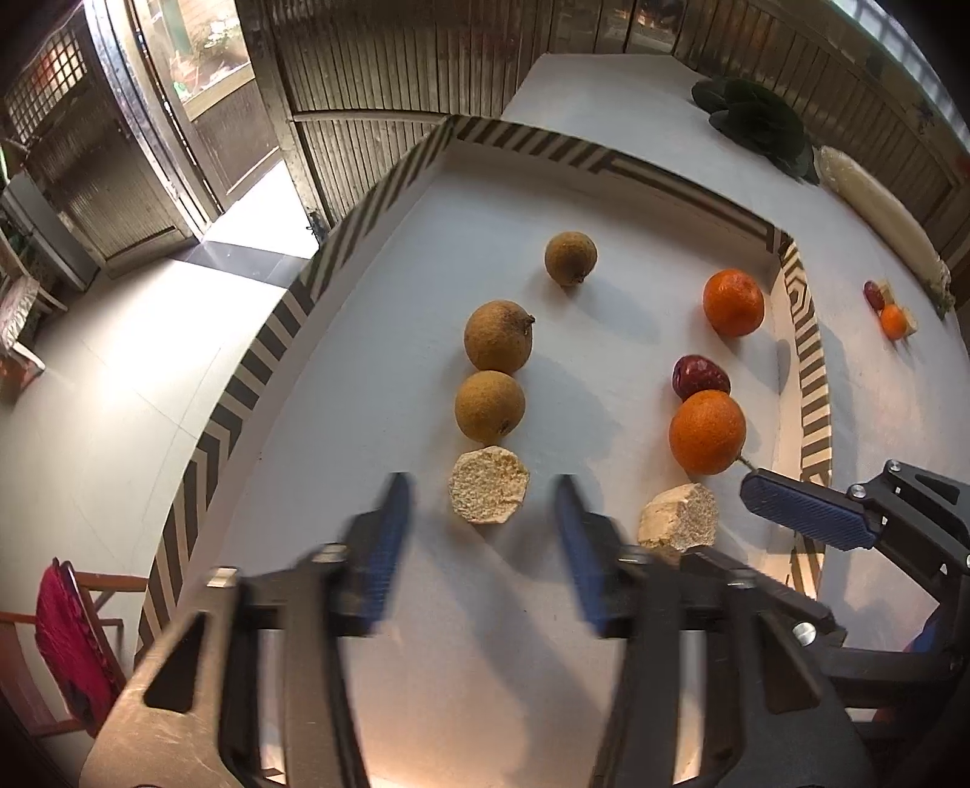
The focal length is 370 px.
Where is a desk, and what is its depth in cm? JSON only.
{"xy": [607, 91], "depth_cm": 28.3}
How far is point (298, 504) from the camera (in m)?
0.127
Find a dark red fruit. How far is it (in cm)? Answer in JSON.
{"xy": [701, 376], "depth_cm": 13.3}
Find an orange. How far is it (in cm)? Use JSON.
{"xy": [707, 431], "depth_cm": 11.3}
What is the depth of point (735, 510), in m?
0.129
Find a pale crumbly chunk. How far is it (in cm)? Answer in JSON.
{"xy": [488, 485], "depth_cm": 11.9}
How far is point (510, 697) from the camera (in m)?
0.102
